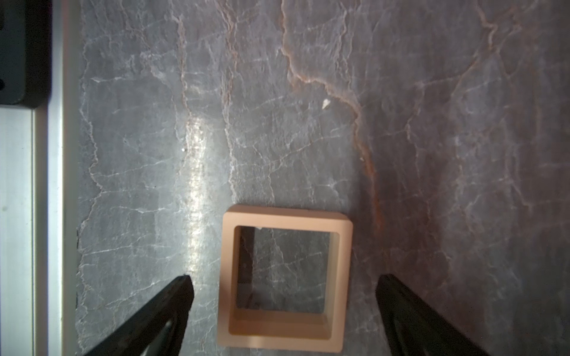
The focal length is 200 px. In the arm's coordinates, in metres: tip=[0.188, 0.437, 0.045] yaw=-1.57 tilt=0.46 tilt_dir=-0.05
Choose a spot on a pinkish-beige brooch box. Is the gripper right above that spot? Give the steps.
Pinkish-beige brooch box: pixel (285, 217)
Where the gripper would land: (281, 260)
Offset right in the image ≈ 0.001 m
Offset up in the image ≈ 0.029 m
Image right, in the arm's axes = (cos(yaw), sin(yaw)) = (cos(-1.57), sin(-1.57)) = (0.001, -1.000)
Image up, in the arm's axes = (-sin(yaw), cos(yaw)) = (1.000, 0.001)
Move = offset right × image right + offset up × image up = 0.001 × (0.001, -1.000) + 0.029 × (1.000, 0.001) = (0.029, -0.001) m
Goal = tip + move = (0.188, 0.437) + (0.029, -0.001) = (0.217, 0.436) m
Length of the move = √(0.029² + (-0.001)²) = 0.029 m
Lined up (within 0.02 m)? 0.029 ≥ 0.02, so no
